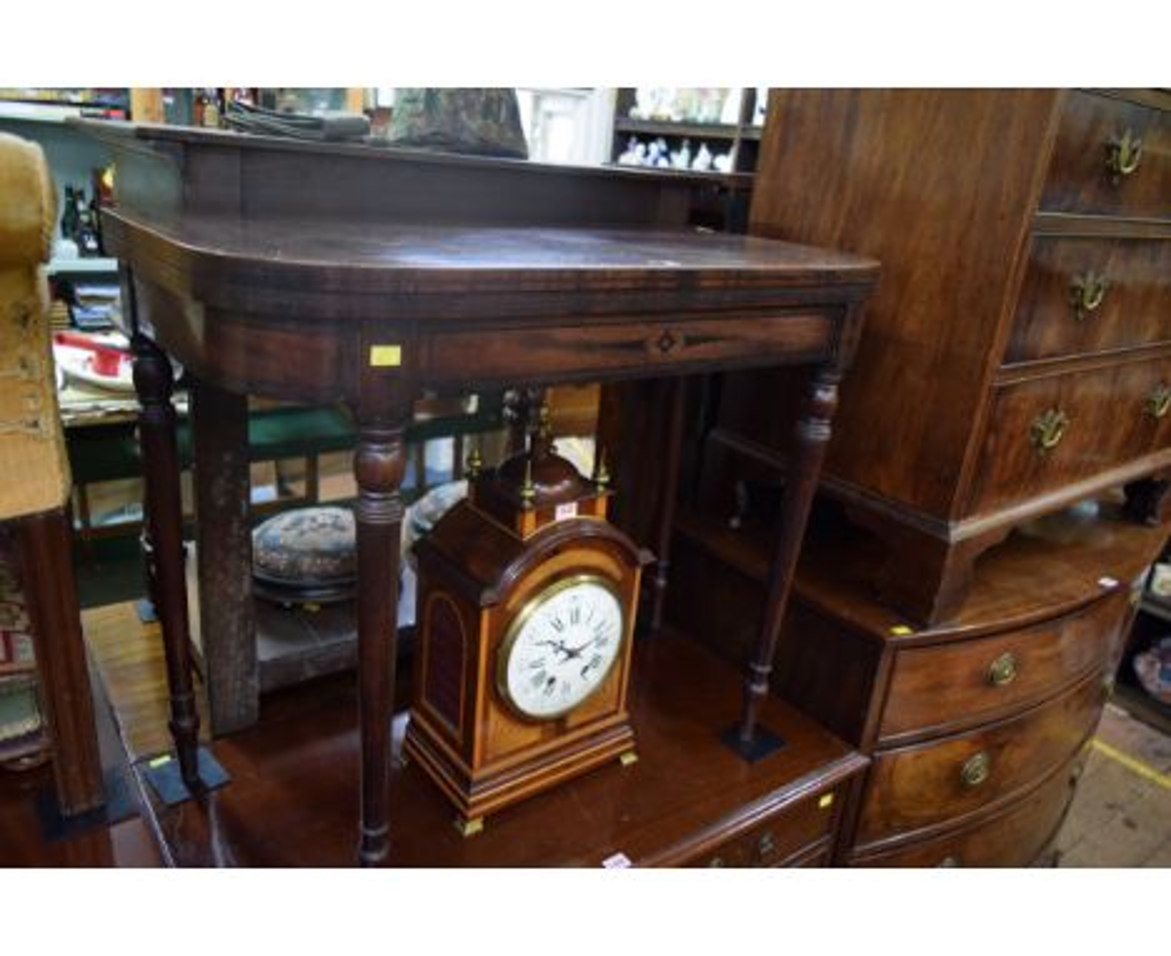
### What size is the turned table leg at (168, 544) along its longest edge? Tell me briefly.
close to 0.53 m

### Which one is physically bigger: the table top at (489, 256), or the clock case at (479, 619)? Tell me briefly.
the table top

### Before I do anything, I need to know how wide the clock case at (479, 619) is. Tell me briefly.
Approximately 0.26 m.

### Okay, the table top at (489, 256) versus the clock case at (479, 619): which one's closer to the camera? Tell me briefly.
the table top

